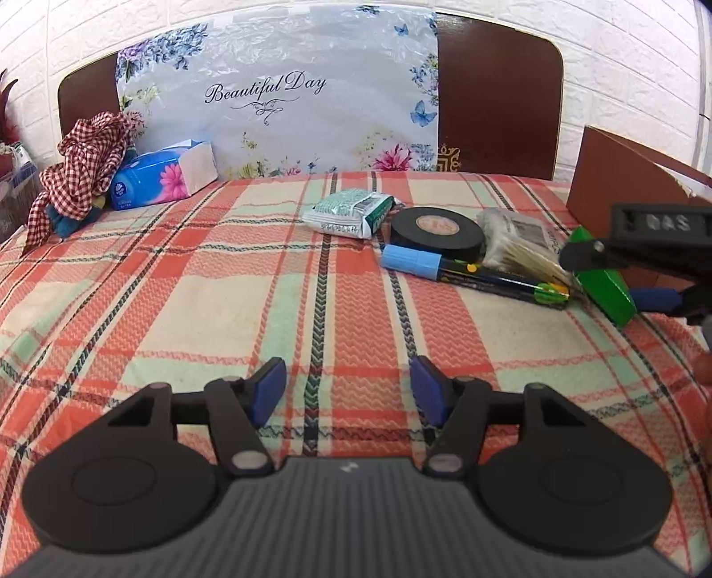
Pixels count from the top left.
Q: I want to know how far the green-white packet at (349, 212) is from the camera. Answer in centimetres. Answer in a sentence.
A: The z-distance from the camera to the green-white packet at (349, 212) is 25.8 cm.
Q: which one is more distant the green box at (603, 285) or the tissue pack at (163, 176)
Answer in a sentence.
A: Out of the green box at (603, 285) and the tissue pack at (163, 176), the one further from the camera is the tissue pack.
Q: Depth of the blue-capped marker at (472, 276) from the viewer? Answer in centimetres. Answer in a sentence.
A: The depth of the blue-capped marker at (472, 276) is 21.0 cm.
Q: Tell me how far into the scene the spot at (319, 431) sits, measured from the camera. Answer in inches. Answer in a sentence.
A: The spot at (319, 431) appears at a camera distance of 5.2 in.
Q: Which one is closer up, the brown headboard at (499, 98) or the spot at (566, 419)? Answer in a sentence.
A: Between the brown headboard at (499, 98) and the spot at (566, 419), the one more in the foreground is the spot at (566, 419).
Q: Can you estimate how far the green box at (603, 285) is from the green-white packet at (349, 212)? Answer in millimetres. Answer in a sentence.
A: The Euclidean distance from the green-white packet at (349, 212) to the green box at (603, 285) measures 198 mm.
